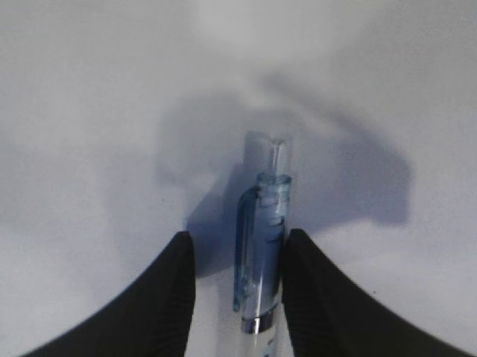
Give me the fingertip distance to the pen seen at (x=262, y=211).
17 millimeters, roughly.
